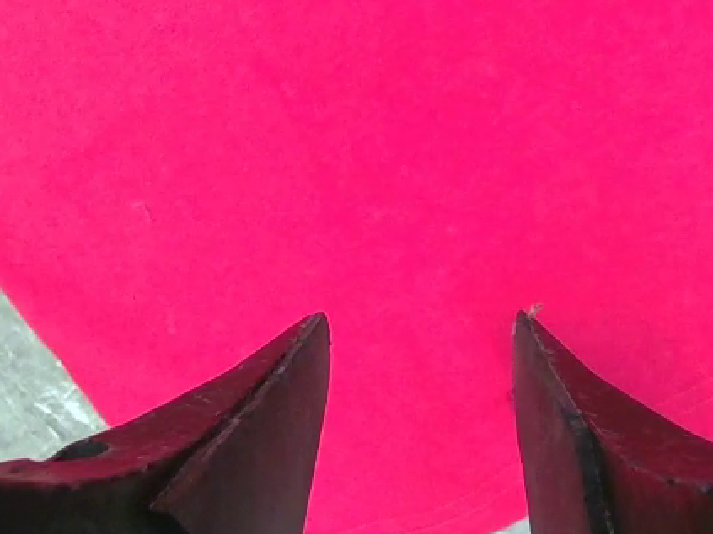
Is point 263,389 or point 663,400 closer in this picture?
point 263,389

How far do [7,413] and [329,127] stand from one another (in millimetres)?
168

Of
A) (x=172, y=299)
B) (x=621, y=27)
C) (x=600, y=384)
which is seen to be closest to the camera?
(x=600, y=384)

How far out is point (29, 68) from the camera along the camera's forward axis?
217 millimetres

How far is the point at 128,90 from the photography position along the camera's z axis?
0.21m

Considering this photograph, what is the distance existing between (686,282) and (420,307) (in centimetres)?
8.7

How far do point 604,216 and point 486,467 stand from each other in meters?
0.10

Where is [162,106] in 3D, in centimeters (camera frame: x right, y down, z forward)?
(-6.0, -5.0, 21.4)

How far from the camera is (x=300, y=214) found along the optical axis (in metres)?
0.22

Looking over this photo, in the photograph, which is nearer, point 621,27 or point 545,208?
point 621,27

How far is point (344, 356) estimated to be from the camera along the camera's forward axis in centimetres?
23.3

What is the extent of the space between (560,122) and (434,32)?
0.150 ft

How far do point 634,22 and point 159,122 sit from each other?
0.482ft

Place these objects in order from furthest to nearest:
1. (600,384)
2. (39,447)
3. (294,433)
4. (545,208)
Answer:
(39,447) > (545,208) > (294,433) > (600,384)

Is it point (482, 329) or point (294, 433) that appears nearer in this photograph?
point (294, 433)

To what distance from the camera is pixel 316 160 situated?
0.21m

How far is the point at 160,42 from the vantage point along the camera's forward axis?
0.21m

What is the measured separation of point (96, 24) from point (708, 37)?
0.18m

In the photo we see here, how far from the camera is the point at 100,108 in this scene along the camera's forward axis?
8.57 inches

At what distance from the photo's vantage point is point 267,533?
10.3 cm

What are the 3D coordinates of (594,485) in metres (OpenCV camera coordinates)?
(0.025, 0.023, 0.067)

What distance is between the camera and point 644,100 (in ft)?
0.61

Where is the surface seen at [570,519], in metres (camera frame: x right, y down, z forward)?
(0.026, 0.030, 0.078)
